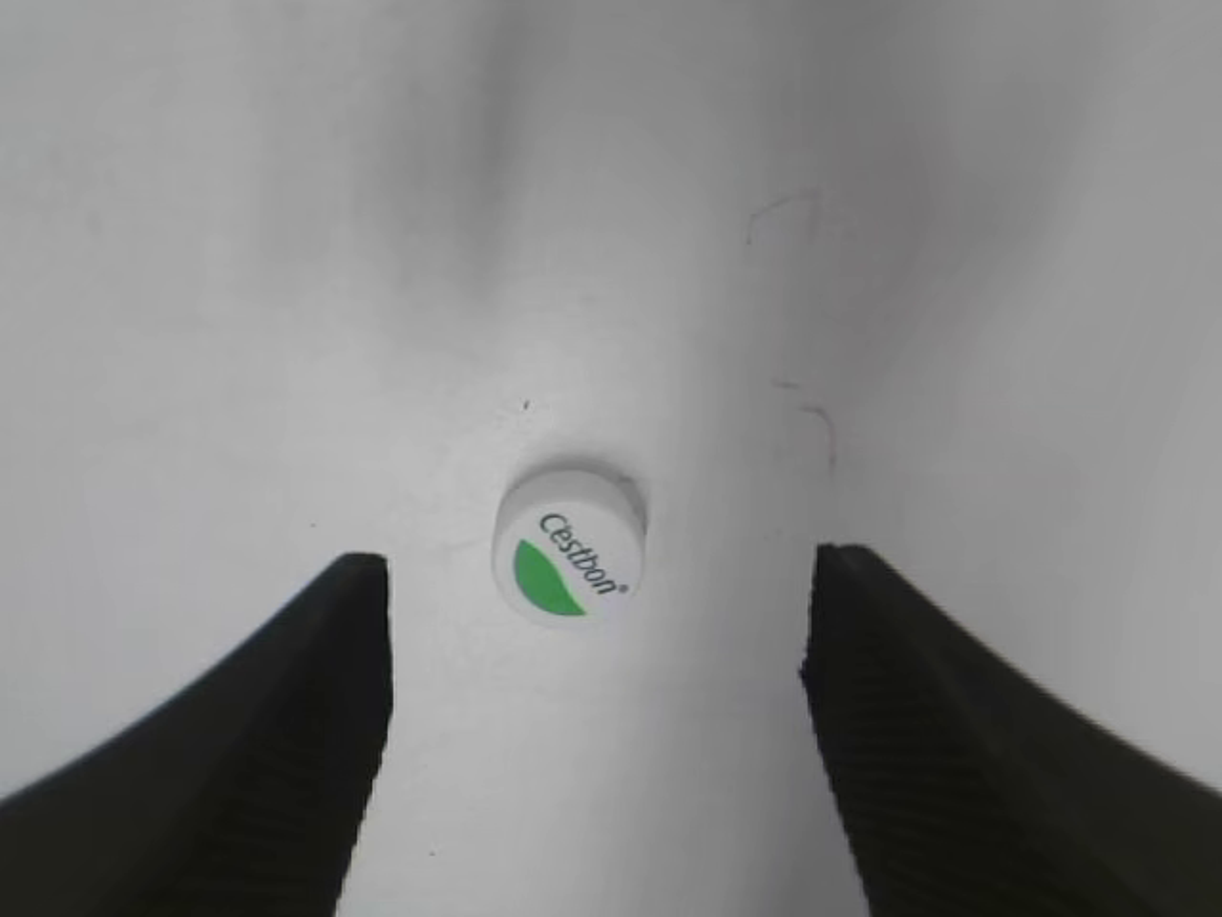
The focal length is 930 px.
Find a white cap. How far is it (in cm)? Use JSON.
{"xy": [569, 530], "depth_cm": 17.9}
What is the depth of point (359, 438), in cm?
18.8
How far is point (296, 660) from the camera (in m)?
0.090
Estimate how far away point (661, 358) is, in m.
0.182
